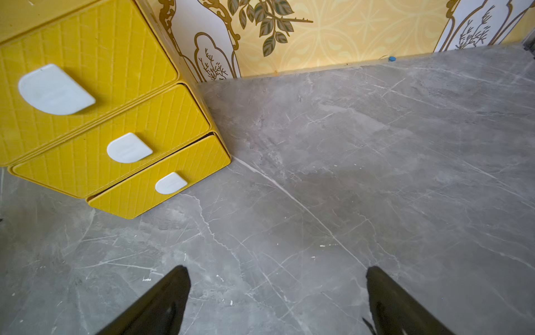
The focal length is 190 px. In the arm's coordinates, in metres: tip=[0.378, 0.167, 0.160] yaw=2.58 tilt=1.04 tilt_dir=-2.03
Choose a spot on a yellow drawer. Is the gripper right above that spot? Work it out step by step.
Yellow drawer: at (77, 169)
Where the gripper would land: (295, 288)
Offset right in the picture ≈ -0.228 m
Offset up in the picture ≈ 0.101 m
Picture right, in the arm's axes = (cos(yaw), sin(yaw)) = (cos(2.58), sin(2.58)) = (-0.846, 0.533)
Picture up, in the arm's axes = (-sin(yaw), cos(yaw)) = (-0.533, -0.846)
Move = offset right × picture right + offset up × picture up = -0.228 × (-0.846, 0.533) + 0.101 × (-0.533, -0.846) = (0.139, -0.207) m
Target = tip + move = (0.378, 0.167) + (0.139, -0.207) = (0.517, -0.040) m
Length of the move = √(0.139² + (-0.207)²) = 0.249 m
Lined up (within 0.02 m)? 0.249 ≥ 0.02, so no
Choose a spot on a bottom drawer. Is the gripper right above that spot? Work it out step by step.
Bottom drawer: at (132, 197)
Where the gripper would land: (295, 288)
Offset right in the picture ≈ -0.225 m
Offset up in the picture ≈ 0.103 m
Picture right, in the arm's axes = (cos(yaw), sin(yaw)) = (cos(2.58), sin(2.58)) = (-0.846, 0.533)
Picture up, in the arm's axes = (-sin(yaw), cos(yaw)) = (-0.533, -0.846)
Move = offset right × picture right + offset up × picture up = -0.225 × (-0.846, 0.533) + 0.103 × (-0.533, -0.846) = (0.135, -0.207) m
Target = tip + move = (0.378, 0.167) + (0.135, -0.207) = (0.513, -0.040) m
Length of the move = √(0.135² + (-0.207)²) = 0.247 m
Lined up (within 0.02 m)? 0.247 ≥ 0.02, so no
